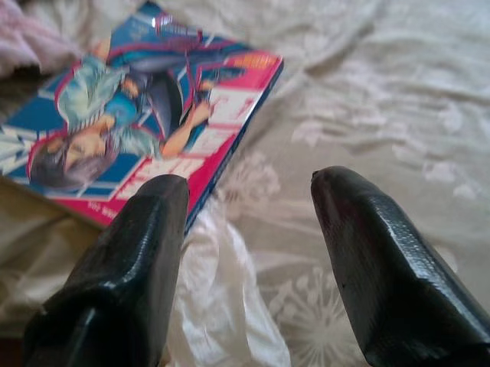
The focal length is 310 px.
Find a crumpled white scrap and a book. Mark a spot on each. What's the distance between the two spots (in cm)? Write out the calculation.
Crumpled white scrap: pixel (223, 322), depth ≈ 18.0 cm
Book: pixel (145, 121), depth ≈ 22.9 cm
Offset across the image ≈ 14.0 cm
Depth offset = 22.9 - 18.0 = 4.9 cm
Total distance = √(offset across the image² + depth offset²) = √(14.0² + 4.9²) = 14.8 cm
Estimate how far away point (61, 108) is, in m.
0.23
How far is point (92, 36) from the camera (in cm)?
28.1
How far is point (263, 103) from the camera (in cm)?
25.9
